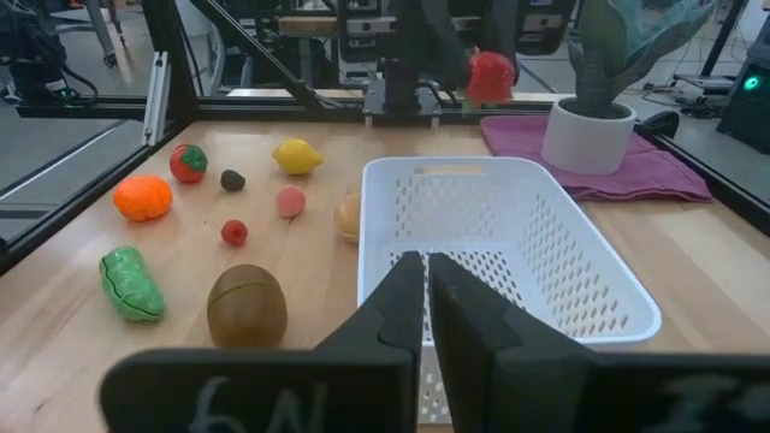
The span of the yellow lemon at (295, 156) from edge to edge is 47 mm.
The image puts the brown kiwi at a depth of 254 mm.
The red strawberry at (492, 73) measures 28 mm across.
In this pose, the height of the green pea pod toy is 28 mm.
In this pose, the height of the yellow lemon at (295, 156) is 40 mm.
